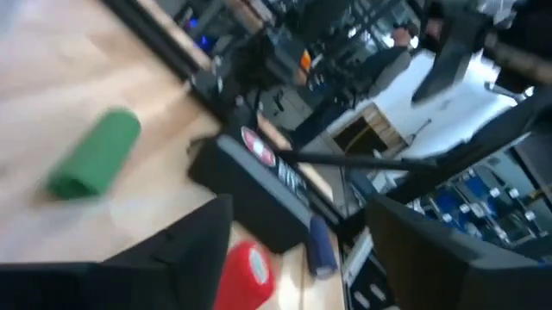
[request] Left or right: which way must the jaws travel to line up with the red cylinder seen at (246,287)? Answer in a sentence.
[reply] In this image, the red cylinder seen at (246,287) sits on the gripper's left.
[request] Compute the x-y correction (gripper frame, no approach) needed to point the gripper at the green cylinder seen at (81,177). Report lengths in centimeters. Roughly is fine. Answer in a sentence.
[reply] To center the green cylinder seen at (81,177) on the tool axis, the gripper moves 16 centimeters to the left and 3 centimeters down.
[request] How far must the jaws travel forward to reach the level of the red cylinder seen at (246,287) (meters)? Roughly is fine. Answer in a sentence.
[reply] The approach-axis offset between the TCP and the red cylinder seen at (246,287) is 0.06 meters.
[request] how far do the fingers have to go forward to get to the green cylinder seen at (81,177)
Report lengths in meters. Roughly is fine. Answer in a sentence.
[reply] Along the tool axis, the green cylinder seen at (81,177) sits beyond the tool tip by 0.09 meters.
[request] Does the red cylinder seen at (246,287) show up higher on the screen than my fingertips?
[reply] No.
